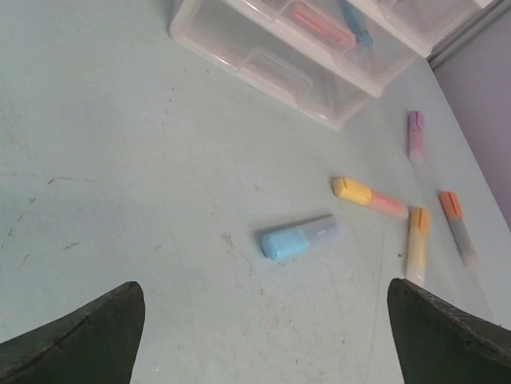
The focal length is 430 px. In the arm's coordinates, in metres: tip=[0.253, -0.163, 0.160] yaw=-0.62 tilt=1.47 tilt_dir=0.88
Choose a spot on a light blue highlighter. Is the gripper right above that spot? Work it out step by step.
Light blue highlighter: at (285, 242)
Where the gripper would land: (118, 379)
Gap right in the image ~ 0.115 m
Gap up in the image ~ 0.128 m
Image right, in the arm's axes = (cos(yaw), sin(yaw)) = (cos(-0.62), sin(-0.62)) = (0.814, -0.581)
Image up, in the arm's axes = (-sin(yaw), cos(yaw)) = (0.581, 0.814)
Move = gap right * image right + gap up * image up = 0.115 * (0.814, -0.581) + 0.128 * (0.581, 0.814) = (0.168, 0.037) m
New position = tip + move = (0.253, -0.163) + (0.168, 0.037) = (0.421, -0.126) m
Distance to move = sqrt(0.168**2 + 0.037**2) = 0.172 m
Lined up (within 0.02 m)? 0.172 >= 0.02, so no
